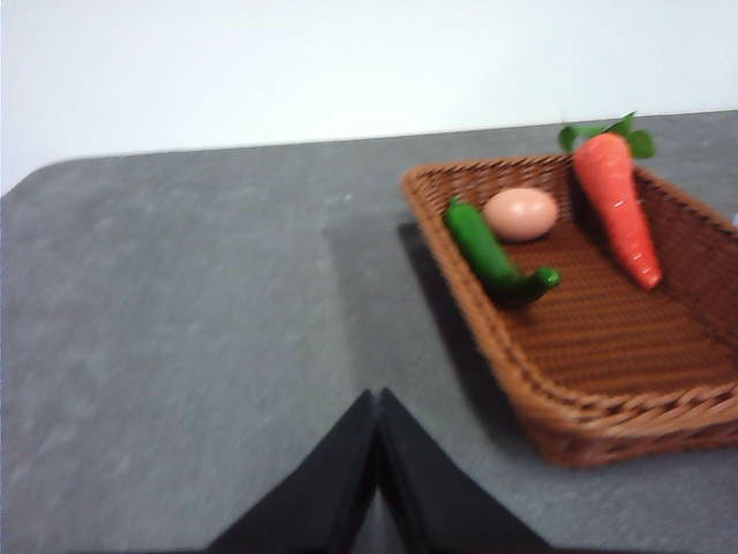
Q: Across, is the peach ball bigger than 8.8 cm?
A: No
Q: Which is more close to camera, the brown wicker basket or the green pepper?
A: The brown wicker basket is nearer.
